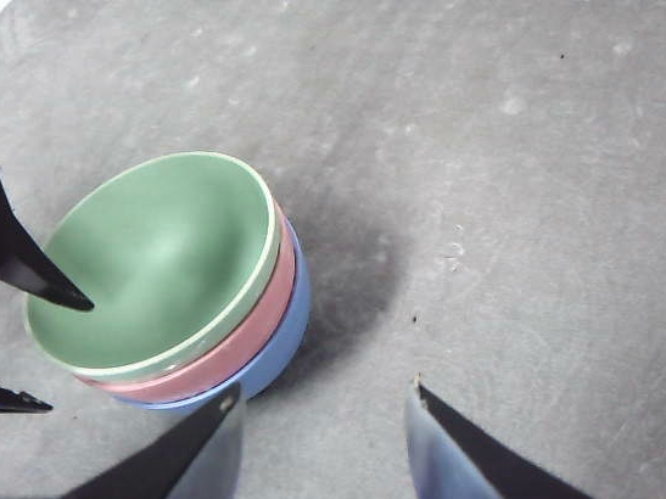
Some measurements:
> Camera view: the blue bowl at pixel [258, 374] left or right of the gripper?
left
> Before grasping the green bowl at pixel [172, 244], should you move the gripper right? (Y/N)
N.
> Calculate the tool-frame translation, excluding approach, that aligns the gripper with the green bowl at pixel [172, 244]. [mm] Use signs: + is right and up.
[-106, -34]
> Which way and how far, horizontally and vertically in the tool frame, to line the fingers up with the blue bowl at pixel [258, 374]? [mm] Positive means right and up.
[-37, -77]
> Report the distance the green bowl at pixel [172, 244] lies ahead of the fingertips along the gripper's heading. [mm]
259
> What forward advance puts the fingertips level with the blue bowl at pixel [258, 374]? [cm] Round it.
16
